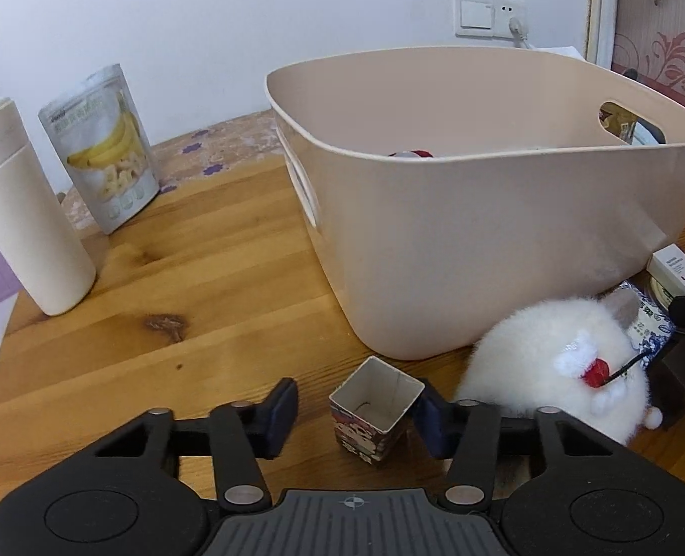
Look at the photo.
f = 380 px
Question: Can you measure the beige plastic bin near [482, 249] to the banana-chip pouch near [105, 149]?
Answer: 0.349 m

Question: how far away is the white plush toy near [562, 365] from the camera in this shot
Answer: 0.103 m

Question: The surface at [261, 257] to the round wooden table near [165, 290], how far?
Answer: 0.075 m

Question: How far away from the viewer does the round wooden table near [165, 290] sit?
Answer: 0.252 m

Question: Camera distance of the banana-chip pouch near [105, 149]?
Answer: 0.297 m

